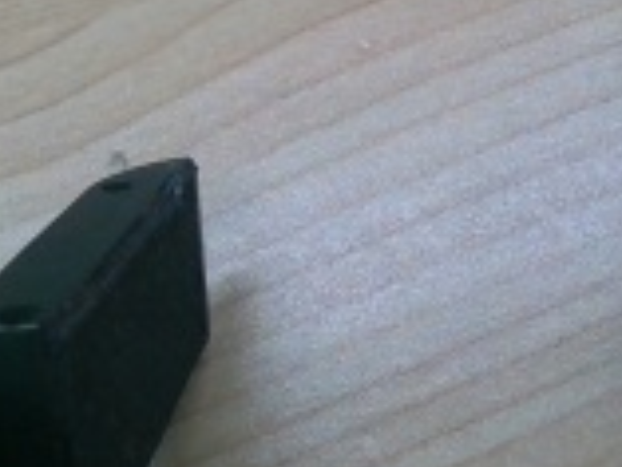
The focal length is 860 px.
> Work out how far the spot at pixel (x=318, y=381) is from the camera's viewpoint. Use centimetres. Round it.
11 centimetres.
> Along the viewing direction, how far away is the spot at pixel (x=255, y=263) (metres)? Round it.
0.11 metres.
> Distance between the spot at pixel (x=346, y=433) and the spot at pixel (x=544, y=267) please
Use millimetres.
33 millimetres.
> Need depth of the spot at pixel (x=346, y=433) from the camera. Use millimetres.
105 millimetres.
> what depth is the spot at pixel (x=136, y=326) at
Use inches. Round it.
3 inches.
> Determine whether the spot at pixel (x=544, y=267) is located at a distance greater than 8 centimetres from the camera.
Yes.
